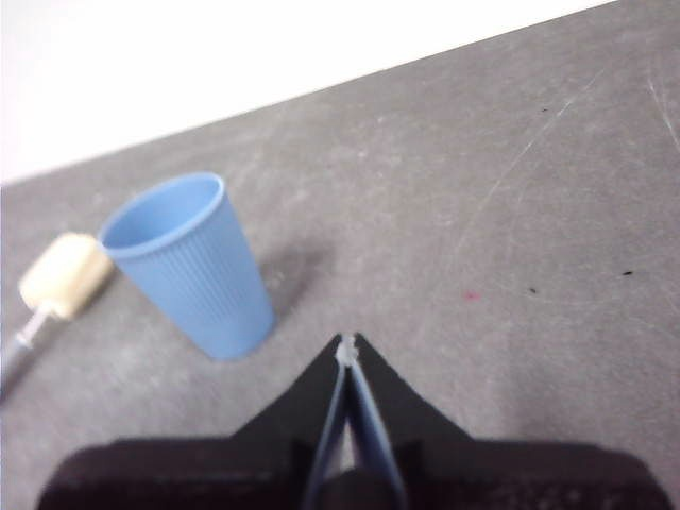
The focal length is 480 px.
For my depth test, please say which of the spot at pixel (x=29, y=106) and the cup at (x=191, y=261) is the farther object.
The spot at pixel (x=29, y=106) lies farther out.
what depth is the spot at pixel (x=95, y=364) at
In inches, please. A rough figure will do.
The depth is 15 in.
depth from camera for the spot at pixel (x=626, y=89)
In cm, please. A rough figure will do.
About 43 cm from the camera.
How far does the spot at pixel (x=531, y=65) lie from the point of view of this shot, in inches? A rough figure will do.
Estimated at 22 in.
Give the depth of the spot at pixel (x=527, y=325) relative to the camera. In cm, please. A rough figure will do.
I'd estimate 27 cm.
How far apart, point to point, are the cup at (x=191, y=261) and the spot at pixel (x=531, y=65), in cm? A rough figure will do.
About 46 cm.
